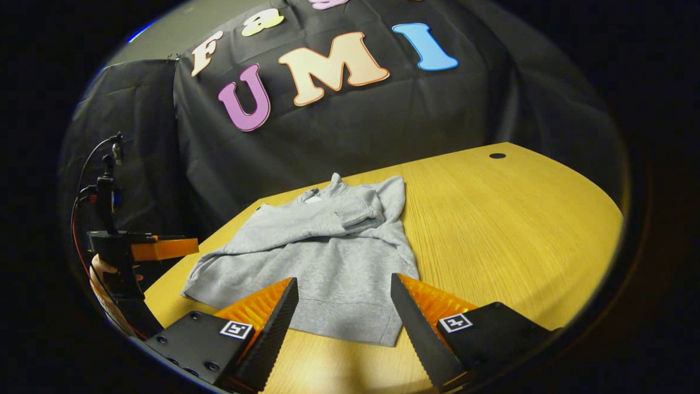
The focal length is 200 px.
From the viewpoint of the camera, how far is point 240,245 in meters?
0.39

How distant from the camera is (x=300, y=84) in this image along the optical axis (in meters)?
0.60

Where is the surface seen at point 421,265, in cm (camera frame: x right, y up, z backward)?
(9.1, -9.8, -21.7)

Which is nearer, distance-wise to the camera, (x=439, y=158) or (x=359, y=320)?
(x=359, y=320)

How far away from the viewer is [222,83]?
2.031ft

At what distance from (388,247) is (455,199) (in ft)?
0.57

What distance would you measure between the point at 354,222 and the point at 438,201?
17.4 cm

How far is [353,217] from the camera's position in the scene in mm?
327

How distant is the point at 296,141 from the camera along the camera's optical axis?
71.5 cm

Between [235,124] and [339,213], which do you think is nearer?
[339,213]

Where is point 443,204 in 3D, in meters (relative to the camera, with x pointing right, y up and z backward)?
(0.176, -0.015, -0.333)

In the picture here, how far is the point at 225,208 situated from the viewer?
0.92 metres

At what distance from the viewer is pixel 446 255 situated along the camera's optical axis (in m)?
0.22

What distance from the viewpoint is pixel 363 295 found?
0.19 meters

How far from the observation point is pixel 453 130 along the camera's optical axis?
60.0 cm

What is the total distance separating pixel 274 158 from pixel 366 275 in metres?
0.70

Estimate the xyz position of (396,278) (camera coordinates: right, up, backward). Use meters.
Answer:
(0.037, -0.073, -0.135)

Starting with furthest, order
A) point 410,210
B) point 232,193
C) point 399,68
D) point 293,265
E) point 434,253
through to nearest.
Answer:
point 232,193
point 399,68
point 410,210
point 293,265
point 434,253

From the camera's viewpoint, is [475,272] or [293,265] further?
[293,265]

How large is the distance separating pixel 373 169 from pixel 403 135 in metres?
0.19

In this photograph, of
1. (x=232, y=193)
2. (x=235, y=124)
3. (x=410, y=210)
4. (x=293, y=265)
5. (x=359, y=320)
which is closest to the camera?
(x=359, y=320)

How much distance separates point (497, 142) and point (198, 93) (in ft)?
4.91

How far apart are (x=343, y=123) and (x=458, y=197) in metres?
0.51
